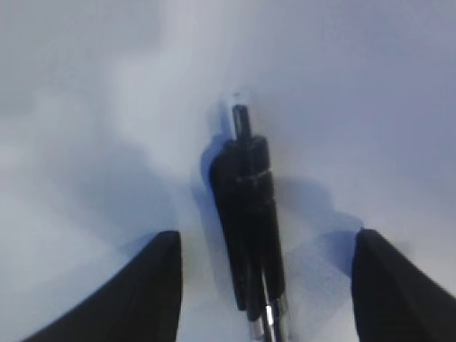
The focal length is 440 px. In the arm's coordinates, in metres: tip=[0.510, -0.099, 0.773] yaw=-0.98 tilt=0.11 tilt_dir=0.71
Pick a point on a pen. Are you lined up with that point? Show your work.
Pen: pixel (251, 232)
Going straight down, the gripper lands at: (268, 261)
Error right in the picture ≈ -0.004 m
Error up in the picture ≈ 0.011 m
Picture right, in the arm's axes = (cos(yaw), sin(yaw)) = (cos(-0.98), sin(-0.98)) = (0.557, -0.830)
Picture up, in the arm's axes = (-sin(yaw), cos(yaw)) = (0.830, 0.557)
Move = error right · picture right + error up · picture up = -0.004 · (0.557, -0.830) + 0.011 · (0.830, 0.557) = (0.007, 0.009) m
Target = tip + move = (0.510, -0.099) + (0.007, 0.009) = (0.517, -0.090) m
Length of the move = √(0.007² + 0.009²) = 0.011 m
Lined up (within 0.02 m)? 0.011 < 0.02, so yes
